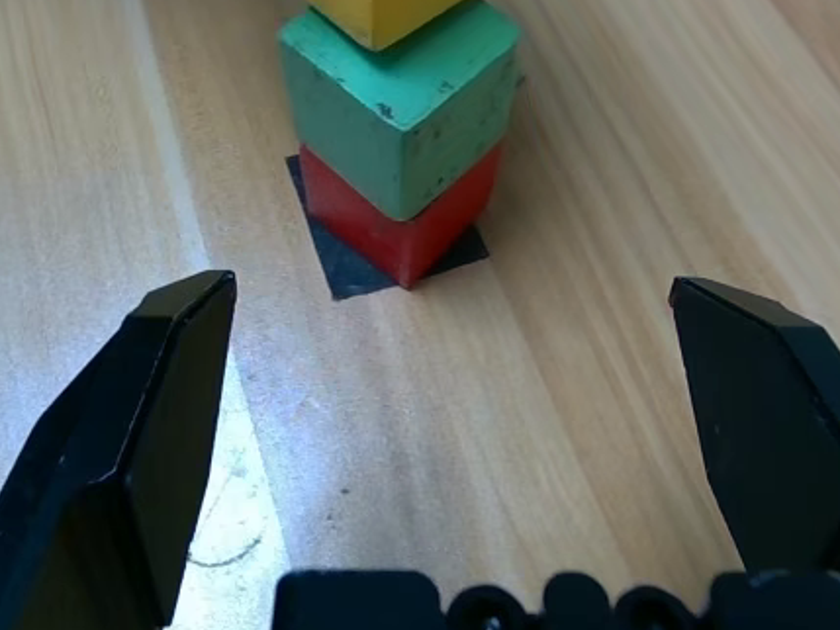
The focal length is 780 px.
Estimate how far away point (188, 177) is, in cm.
24.5
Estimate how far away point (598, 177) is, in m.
0.244
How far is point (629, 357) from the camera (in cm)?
21.5
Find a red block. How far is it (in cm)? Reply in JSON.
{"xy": [406, 249], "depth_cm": 20.8}
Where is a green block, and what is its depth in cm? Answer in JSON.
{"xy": [406, 116], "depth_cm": 16.4}
